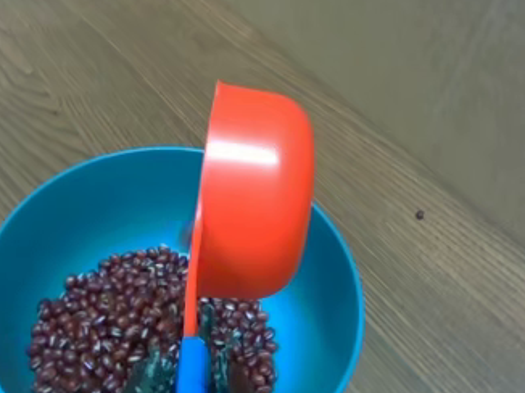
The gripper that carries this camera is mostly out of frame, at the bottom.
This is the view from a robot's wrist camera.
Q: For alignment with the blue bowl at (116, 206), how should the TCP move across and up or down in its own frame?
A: Left: 5.3 cm, down: 5.7 cm.
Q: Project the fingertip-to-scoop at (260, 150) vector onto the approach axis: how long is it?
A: Around 5.1 cm.
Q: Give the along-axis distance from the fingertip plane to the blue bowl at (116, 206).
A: Around 19.7 cm.
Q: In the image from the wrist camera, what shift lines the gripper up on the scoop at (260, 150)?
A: Right: 1.3 cm, up: 2.8 cm.
